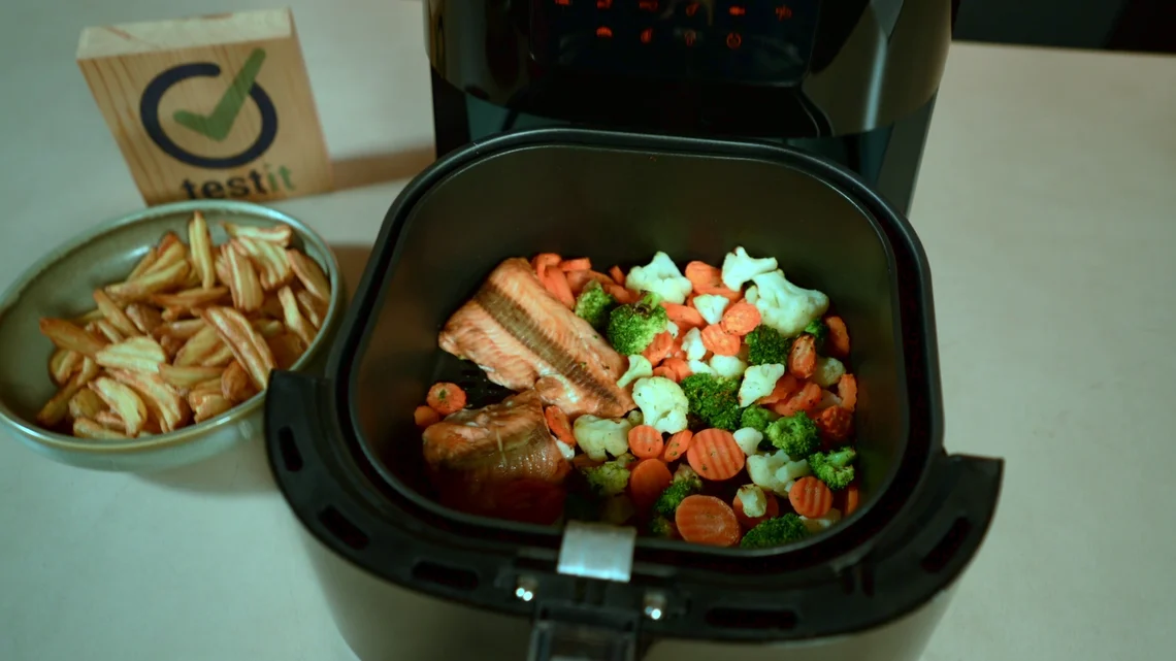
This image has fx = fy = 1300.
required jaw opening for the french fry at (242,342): 14mm
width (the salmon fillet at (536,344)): 46mm
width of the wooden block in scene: 104mm
